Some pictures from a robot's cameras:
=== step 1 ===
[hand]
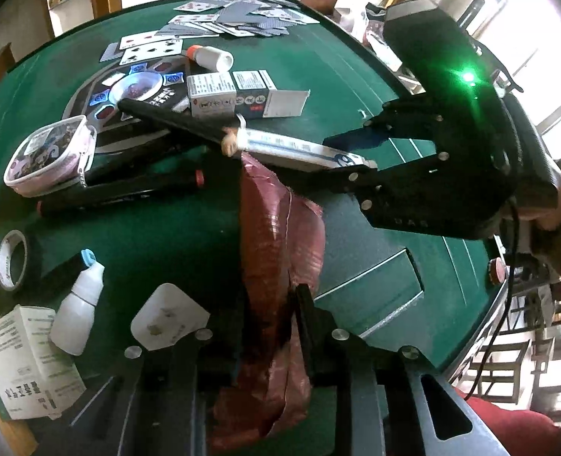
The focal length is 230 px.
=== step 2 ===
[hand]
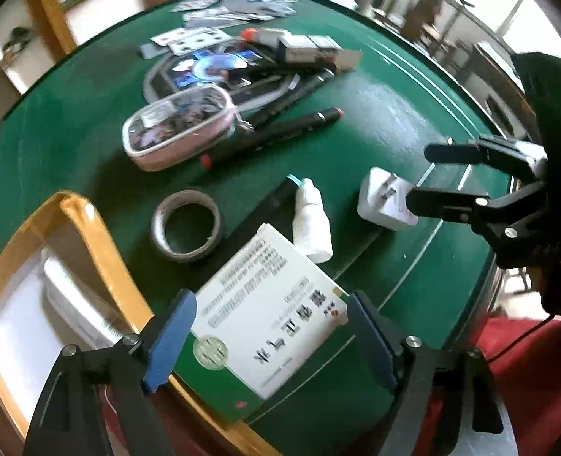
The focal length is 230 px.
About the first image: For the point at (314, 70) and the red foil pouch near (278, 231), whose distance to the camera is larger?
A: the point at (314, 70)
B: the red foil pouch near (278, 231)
A: the point at (314, 70)
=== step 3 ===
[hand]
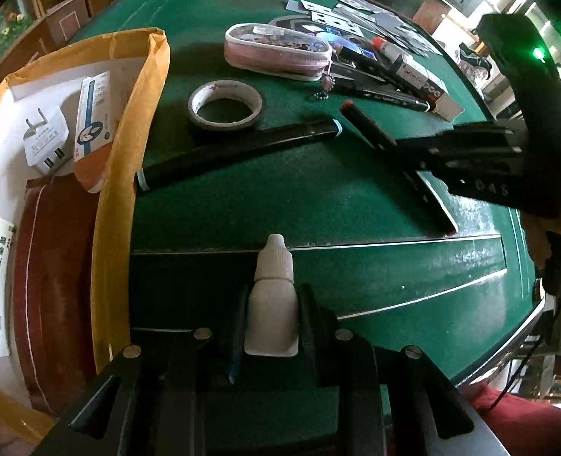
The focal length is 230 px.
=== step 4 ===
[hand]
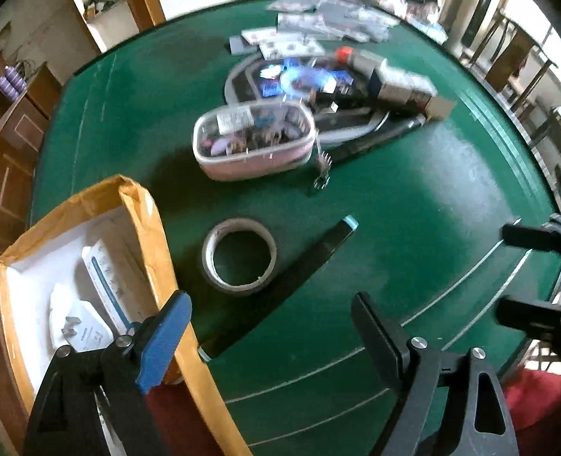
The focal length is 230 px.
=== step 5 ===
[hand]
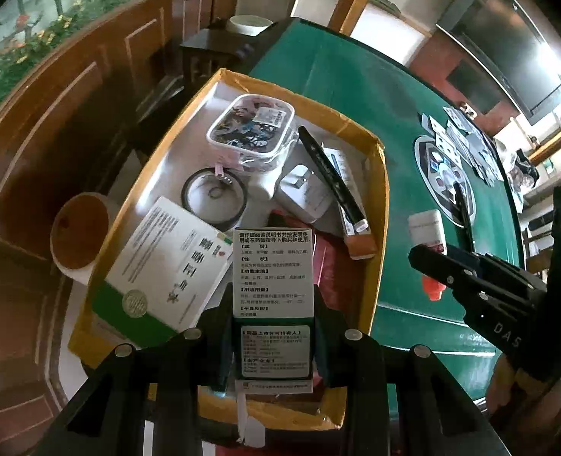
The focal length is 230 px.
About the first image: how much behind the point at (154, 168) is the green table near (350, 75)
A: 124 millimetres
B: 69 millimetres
A: 124 millimetres
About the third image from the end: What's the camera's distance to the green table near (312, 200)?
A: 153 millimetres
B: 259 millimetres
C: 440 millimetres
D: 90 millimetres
A: 153 millimetres
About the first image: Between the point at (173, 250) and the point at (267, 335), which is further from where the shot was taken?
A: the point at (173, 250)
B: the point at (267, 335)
A: the point at (173, 250)
